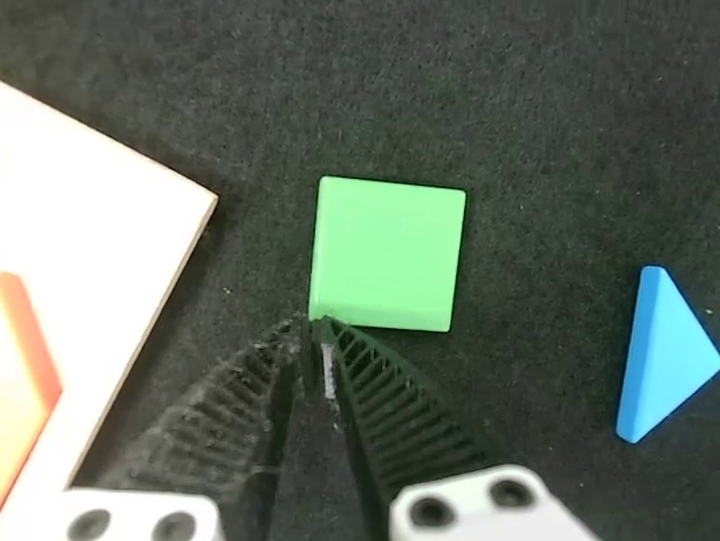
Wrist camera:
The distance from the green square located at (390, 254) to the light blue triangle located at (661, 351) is 0.078 metres.
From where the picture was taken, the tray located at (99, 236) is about 0.125 metres away.
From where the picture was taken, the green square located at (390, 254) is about 0.128 metres away.
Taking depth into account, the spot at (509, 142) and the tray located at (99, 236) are 0.106 metres apart.
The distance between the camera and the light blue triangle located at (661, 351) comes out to 0.140 metres.
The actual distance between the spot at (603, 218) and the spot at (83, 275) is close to 0.135 metres.
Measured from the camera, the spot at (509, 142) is 0.135 metres away.
